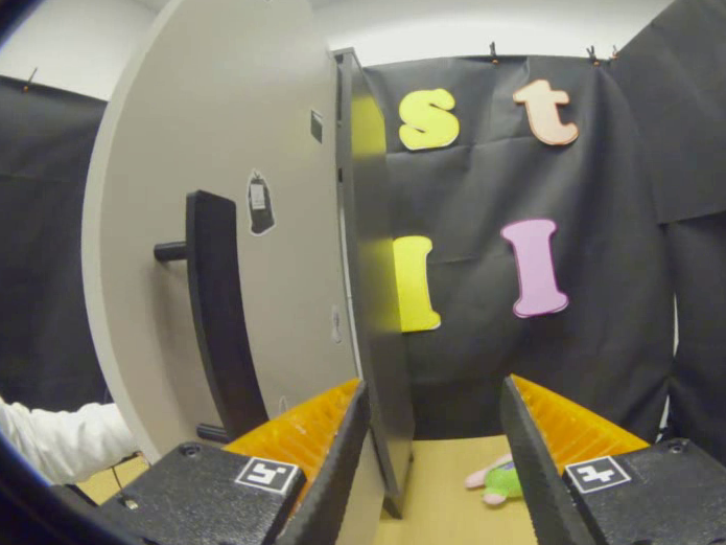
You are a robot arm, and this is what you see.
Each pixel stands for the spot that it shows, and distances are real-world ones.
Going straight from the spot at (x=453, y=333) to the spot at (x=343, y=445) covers 82.2cm.
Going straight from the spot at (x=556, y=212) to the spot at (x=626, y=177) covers 25.5cm.
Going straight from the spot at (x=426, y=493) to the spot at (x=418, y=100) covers 125.1cm.
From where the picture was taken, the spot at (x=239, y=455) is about 8.1cm away.
